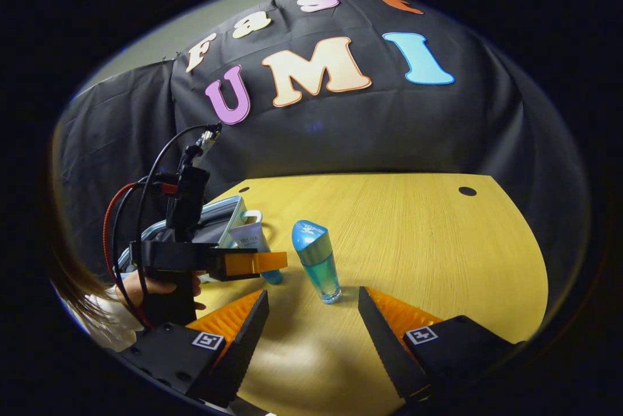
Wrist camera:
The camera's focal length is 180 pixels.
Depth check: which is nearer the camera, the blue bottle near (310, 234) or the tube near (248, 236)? The blue bottle.
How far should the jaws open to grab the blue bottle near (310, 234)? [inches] 1.3 in.
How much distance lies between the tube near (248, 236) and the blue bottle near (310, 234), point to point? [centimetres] 11.0 cm.
